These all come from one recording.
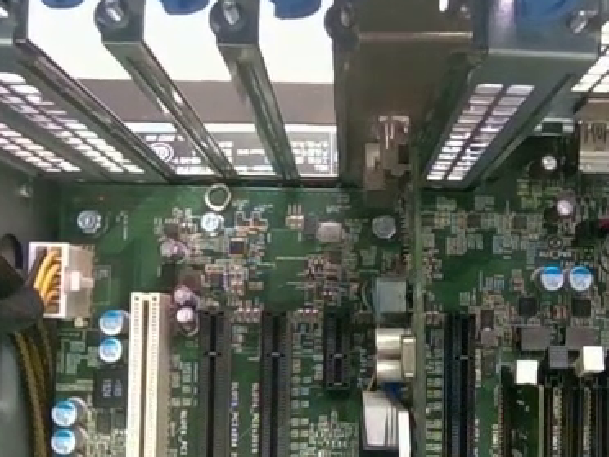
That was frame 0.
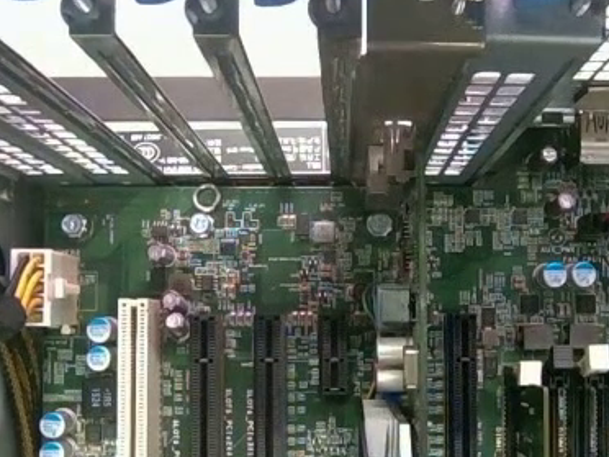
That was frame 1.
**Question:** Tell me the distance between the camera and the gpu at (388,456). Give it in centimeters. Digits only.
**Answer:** 13.1

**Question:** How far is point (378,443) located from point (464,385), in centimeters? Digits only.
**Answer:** 7.6

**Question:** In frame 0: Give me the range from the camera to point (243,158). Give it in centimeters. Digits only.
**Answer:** 19.7

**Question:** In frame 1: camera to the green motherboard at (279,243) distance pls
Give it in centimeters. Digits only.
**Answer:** 21.5

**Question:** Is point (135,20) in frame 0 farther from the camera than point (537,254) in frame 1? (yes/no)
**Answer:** No

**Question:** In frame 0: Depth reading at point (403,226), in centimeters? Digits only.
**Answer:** 21.8

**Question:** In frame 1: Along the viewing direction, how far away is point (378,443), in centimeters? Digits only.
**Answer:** 13.4

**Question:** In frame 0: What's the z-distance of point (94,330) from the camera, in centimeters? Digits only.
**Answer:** 22.0

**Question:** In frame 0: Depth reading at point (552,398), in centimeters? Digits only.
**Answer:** 20.5

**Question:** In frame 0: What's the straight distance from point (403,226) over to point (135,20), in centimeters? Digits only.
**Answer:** 12.2

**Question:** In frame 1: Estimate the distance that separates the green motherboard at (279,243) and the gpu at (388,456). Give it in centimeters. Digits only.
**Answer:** 9.7

